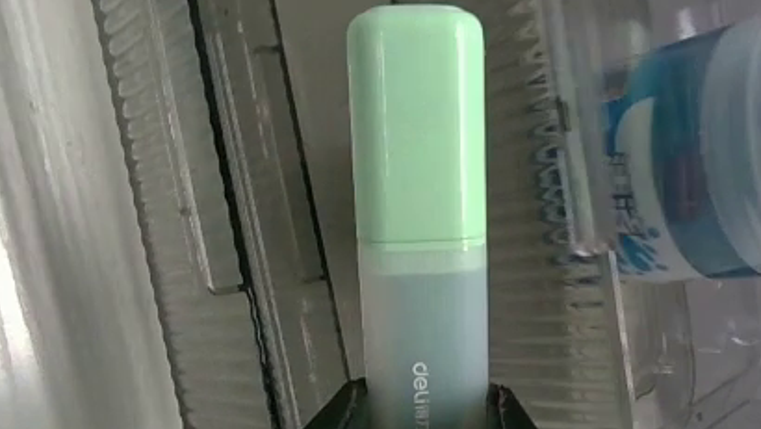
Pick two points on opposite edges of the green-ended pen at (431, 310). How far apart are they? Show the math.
True span: about 2.3 cm
Edges: (362, 312), (486, 310)
Span in the image = sqrt((486 - 362)^2 + (312 - 310)^2) = 124 px
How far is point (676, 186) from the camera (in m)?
0.174
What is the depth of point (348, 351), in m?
0.222
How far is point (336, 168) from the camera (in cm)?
21.5
